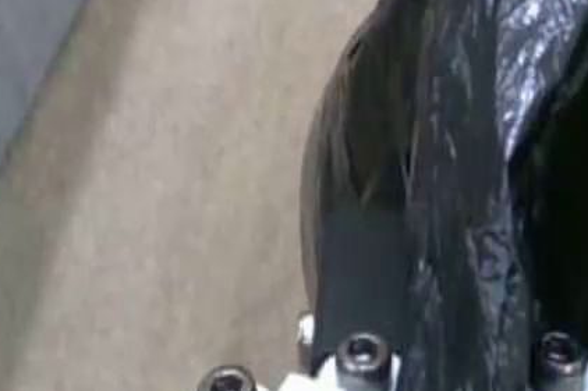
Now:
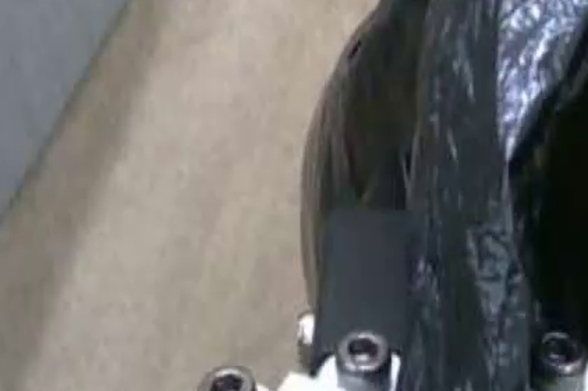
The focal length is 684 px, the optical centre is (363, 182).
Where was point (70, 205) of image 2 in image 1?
[62, 165]
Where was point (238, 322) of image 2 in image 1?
[245, 275]
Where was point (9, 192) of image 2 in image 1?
out of view
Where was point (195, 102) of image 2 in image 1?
[189, 46]
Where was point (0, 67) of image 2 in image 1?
out of view
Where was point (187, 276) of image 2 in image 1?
[189, 231]
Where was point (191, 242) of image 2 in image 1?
[191, 195]
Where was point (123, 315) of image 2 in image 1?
[123, 276]
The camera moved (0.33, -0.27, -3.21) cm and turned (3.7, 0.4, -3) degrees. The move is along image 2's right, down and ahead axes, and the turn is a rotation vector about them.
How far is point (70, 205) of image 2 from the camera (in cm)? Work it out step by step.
Same point in image 1: (62, 165)
Lens distortion: small
Without the rotation = (62, 165) rotated by (-3.7, -0.4, 3) degrees = (57, 193)
Shift in x = 57 - 70 = -13 px
Pixels from centre = 57 - 363 = -306 px
Depth = (focal length · move right - pixels from centre · move ahead) / shift = (684 · 0.33 - (-306) · (-3.21)) / (-13) = (225.72 - 982.26) / (-13) = -756.54 / (-13) = 58.2 cm
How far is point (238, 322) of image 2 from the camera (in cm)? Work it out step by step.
Same point in image 1: (245, 275)
Lens distortion: small, but non-square pixels can throw off triangulation
Depth by eye ≈ 51.8 cm
